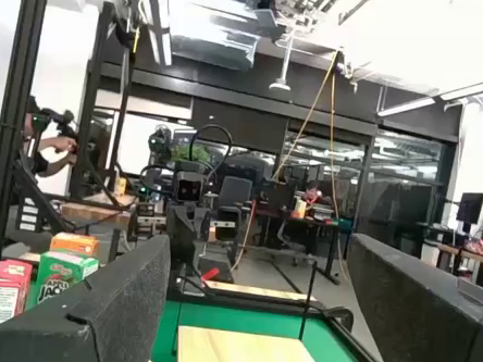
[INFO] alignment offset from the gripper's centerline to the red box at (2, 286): Left by 10.3 inches; down by 6.7 inches
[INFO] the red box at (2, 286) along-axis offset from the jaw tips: 9.0 inches
